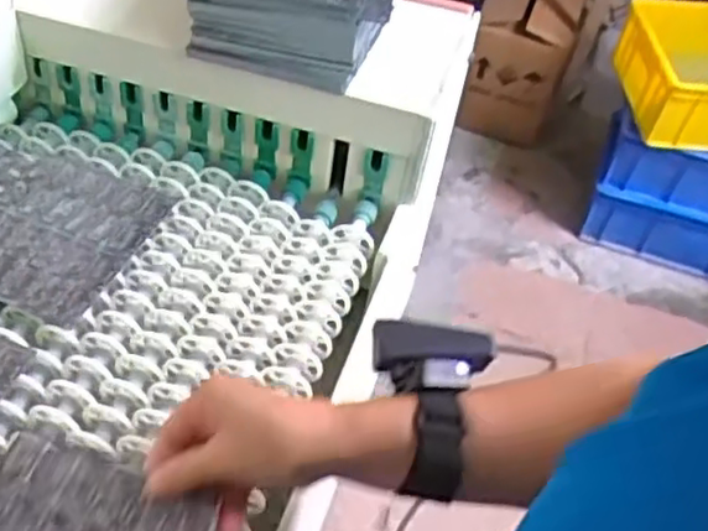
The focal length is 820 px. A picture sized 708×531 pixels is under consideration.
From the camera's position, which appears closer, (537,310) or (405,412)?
(405,412)

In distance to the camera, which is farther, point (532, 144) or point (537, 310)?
point (532, 144)

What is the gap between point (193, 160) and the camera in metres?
0.812

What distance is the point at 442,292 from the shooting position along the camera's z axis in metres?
1.977

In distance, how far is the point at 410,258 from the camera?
40.89 inches

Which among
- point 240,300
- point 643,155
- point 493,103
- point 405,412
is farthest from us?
point 493,103

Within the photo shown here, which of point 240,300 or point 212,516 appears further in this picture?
point 240,300

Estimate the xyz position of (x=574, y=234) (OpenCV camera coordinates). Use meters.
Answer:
(0.553, -0.080, 2.157)

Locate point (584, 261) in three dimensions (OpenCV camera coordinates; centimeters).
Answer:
(56.9, -1.1, 213.0)

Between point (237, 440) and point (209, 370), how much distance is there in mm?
159

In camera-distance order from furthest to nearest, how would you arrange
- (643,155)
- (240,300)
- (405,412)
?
(643,155) > (240,300) > (405,412)

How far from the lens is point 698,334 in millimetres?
2046

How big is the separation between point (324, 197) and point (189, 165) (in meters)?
0.142

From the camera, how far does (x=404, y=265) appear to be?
1040 millimetres

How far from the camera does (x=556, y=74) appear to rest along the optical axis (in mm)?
2200

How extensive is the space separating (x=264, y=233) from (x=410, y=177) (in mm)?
142

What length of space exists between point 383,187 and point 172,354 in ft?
0.862

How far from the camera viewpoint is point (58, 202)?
2.336 feet

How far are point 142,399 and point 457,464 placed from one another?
250 millimetres

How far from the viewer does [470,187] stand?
7.204 feet

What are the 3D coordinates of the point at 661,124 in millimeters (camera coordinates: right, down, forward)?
(642, -300, 1812)

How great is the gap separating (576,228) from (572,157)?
278 mm

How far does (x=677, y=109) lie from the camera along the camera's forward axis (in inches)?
70.48
